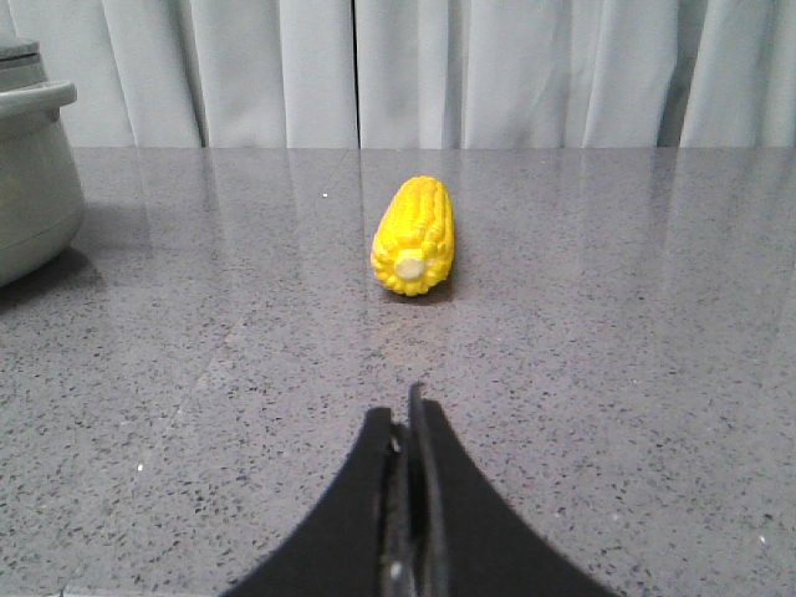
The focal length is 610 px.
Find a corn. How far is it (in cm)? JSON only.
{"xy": [413, 241], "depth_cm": 35.4}
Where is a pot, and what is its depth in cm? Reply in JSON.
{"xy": [40, 183], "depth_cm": 38.1}
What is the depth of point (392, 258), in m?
0.357
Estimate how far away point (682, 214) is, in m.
0.511
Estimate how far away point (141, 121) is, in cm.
75.7
